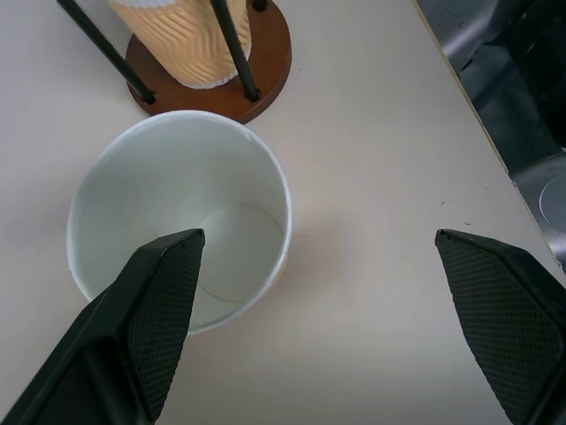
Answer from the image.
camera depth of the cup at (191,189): 16.5 centimeters.
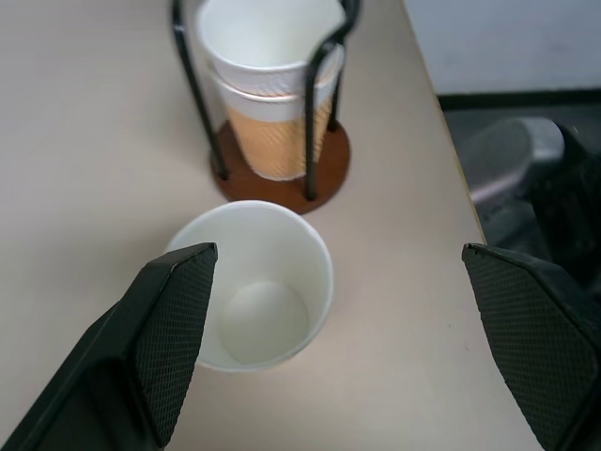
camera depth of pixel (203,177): 27.7 centimeters.
